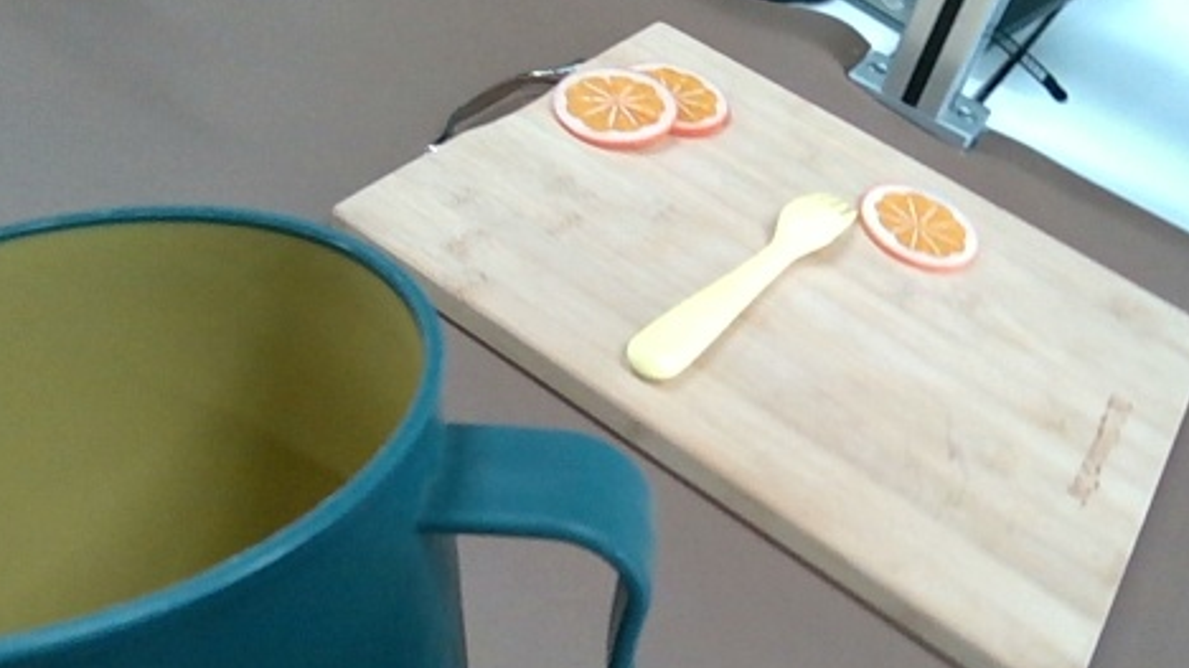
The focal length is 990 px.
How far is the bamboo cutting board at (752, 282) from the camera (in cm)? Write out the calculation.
Actual size ~ 32.3 cm
Edge pixels: (501, 120), (1138, 532)
Apparent size = sqrt((1138 - 501)**2 + (532 - 120)**2) = 759 px
Depth = focal length * actual size / apparent size = 990 * 32.3 / 759 = 42.1 cm
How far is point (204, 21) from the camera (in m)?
0.479
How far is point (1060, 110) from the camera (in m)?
0.630
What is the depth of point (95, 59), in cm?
44.3
